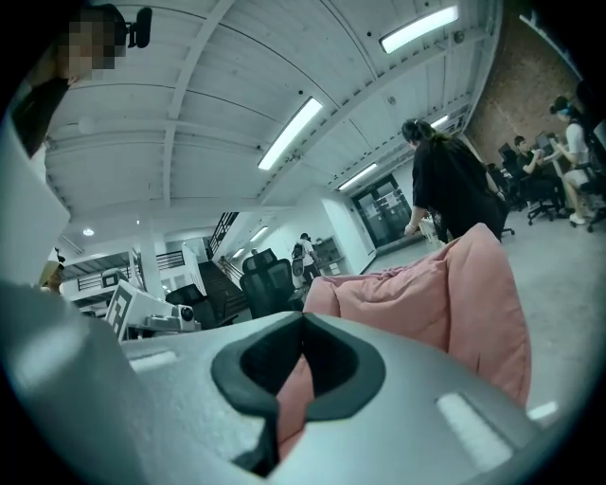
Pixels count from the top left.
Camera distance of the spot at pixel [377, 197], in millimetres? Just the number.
4924

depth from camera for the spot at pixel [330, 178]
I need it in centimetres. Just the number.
418.5

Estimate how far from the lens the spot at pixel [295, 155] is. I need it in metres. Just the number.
2.236

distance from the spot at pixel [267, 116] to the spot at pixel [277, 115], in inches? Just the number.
6.1

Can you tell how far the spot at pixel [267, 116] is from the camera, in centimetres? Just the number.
159.4

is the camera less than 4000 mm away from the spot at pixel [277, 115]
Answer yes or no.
yes

